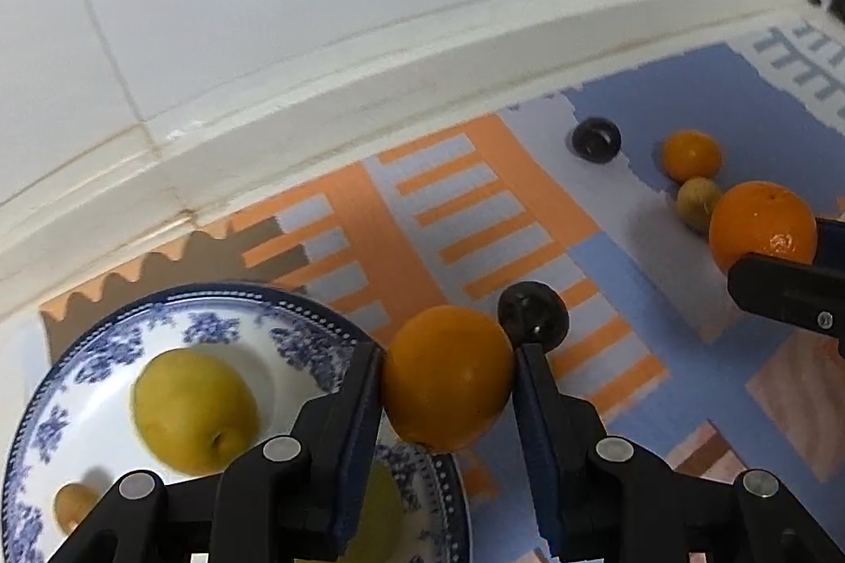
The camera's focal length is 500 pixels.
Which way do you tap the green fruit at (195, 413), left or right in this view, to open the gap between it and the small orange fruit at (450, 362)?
left

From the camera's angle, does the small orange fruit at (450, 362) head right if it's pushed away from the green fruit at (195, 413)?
yes

